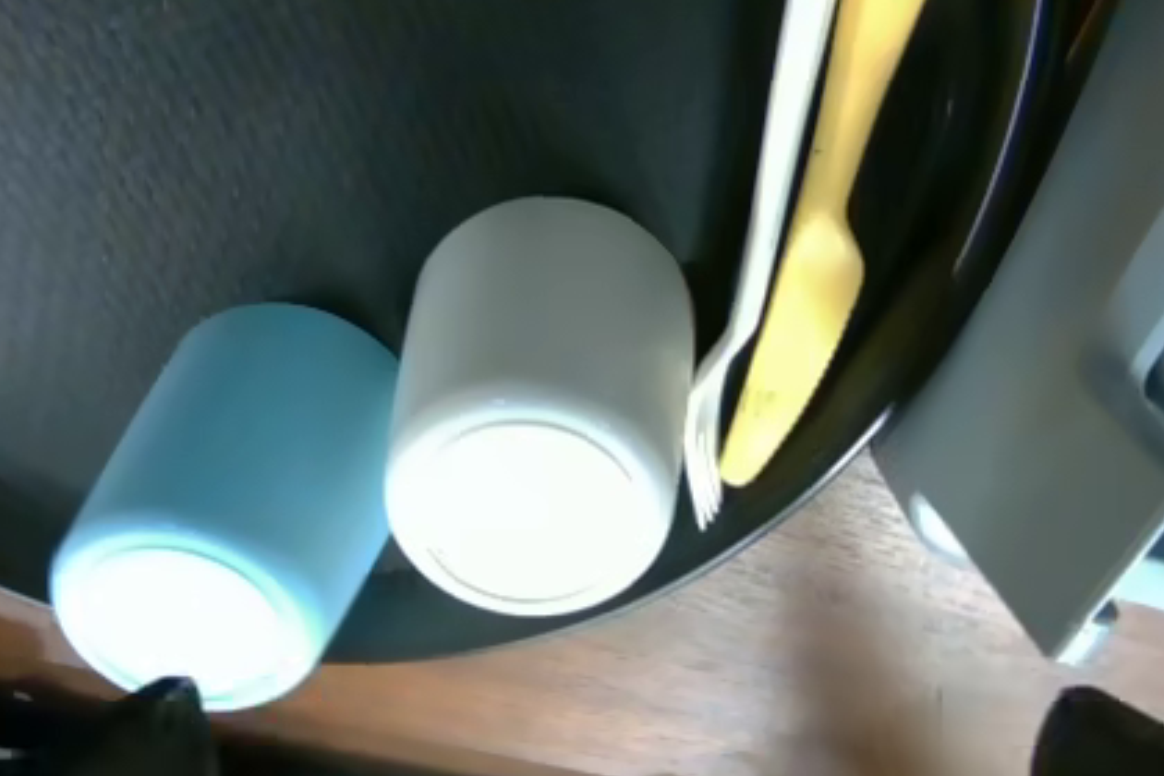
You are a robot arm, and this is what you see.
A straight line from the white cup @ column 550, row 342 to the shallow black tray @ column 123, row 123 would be 12.9 cm long.
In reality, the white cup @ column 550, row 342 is 5.7 cm wide.
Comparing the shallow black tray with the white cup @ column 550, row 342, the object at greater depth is the shallow black tray.
